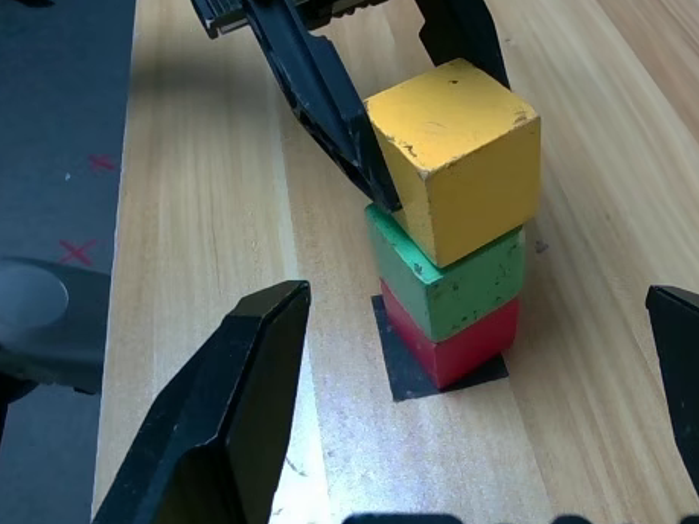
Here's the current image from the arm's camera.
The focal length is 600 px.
> gripper aperture needed for the yellow block at (x=459, y=137)? Report lengths in cm. Round it. Reply in plain English.
My estimate is 5 cm.
> Which one is closer to the lens, the green block at (x=445, y=299) or the yellow block at (x=459, y=137), in this image? Reply in plain English.
The yellow block, by the look of it.
> From the camera, how far is the red block at (x=453, y=358)? Report lengths in cm. Round it. Reply in plain English.
Looks like 23 cm.
